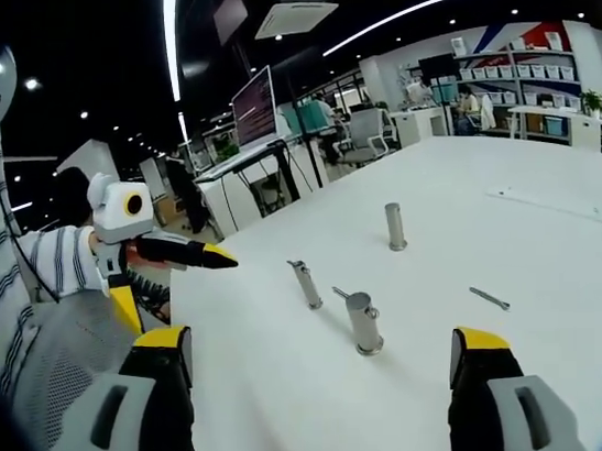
Operator: From this vantage point, how far off is pixel (354,418), in m? Leave out the unit.
Robot: 0.130
Operator: How far off is pixel (483,329) from whoever took this picture, in m? Leave out the unit.
Robot: 0.147
Operator: How far away from the viewer does pixel (373,122) sit, in m? Leave out the unit.
Robot: 2.662
Operator: If you measured straight from pixel (373,122) to pixel (426,257) with a ruler, what would you get, in m? Leave out the unit.
Robot: 2.851
